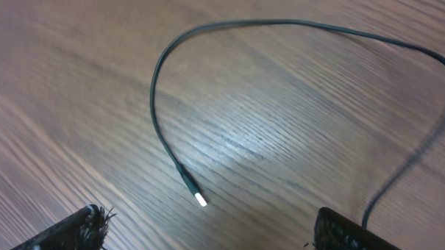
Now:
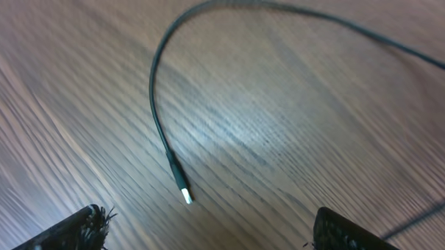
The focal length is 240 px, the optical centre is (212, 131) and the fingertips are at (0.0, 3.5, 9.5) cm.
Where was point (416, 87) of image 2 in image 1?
[379, 63]
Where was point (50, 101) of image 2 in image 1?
[72, 145]
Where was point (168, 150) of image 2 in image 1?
[177, 164]
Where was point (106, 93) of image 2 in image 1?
[116, 128]
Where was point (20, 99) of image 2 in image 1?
[47, 148]
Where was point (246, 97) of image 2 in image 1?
[234, 105]
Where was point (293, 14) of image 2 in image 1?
[260, 26]
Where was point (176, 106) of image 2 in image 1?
[176, 125]
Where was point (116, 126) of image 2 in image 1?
[130, 153]
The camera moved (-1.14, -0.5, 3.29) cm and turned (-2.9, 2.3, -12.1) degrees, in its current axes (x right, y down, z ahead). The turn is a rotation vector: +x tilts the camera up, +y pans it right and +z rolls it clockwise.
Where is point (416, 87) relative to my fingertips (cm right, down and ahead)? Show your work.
In image 1: (379, 63)
Lens distortion: small
Corrected for the turn = (379, 63) rotated by (2.9, -2.3, 12.1) degrees = (378, 87)
Parallax in x = 378 - 416 = -38 px
Pixels from centre = 378 - 212 = 166 px
Depth = (focal length × move right - pixels from centre × move ahead) / parallax = (240 × (-1.14) - 166 × 3.29) / (-38) = (-273.6 - 546.14) / (-38) = -819.74 / (-38) = 21.6 cm
Right of the camera ≈ 18.6 cm
Down from the camera ≈ -4.0 cm
Offset = (right, down, depth) - fingertips = (18.6, -4.0, 21.6) - (0.0, 3.5, 9.5) = (18.6, -7.5, 12.1) cm
If I closed now, would that point be between the fingertips? no
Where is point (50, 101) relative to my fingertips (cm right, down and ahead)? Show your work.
In image 1: (72, 145)
Lens distortion: small
Corrected for the turn = (72, 145) rotated by (2.9, -2.3, 12.1) degrees = (60, 102)
Parallax in x = 60 - 50 = 10 px
Pixels from centre = 60 - 212 = -152 px
Depth = (focal length × move right - pixels from centre × move ahead) / parallax = (240 × (-1.14) - (-152) × 3.29) / 10 = (-273.6 - (-500.08)) / 10 = 226.48 / 10 = 22.6 cm
Right of the camera ≈ -15.5 cm
Down from the camera ≈ -2.8 cm
Offset = (right, down, depth) - fingertips = (-15.5, -2.8, 22.6) - (0.0, 3.5, 9.5) = (-15.5, -6.3, 13.1) cm
If I closed now, would that point be between the fingertips? no
